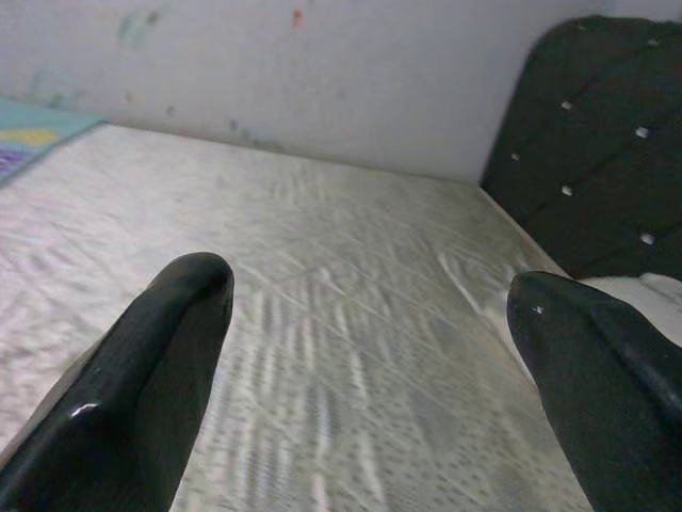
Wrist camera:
Answer this for the image: the spot at (326, 425) closer to the camera than the spot at (573, 180)? Return a boolean. -> True
Can you tell how far the spot at (166, 159) is from the camera? -> Depth: 110.7cm.
Estimate the distance from the camera to the spot at (101, 365). -> The spot at (101, 365) sits about 6.2cm away.
How much greater is the camera distance to the spot at (280, 367) than to the spot at (660, 379)? -> by 52.4cm
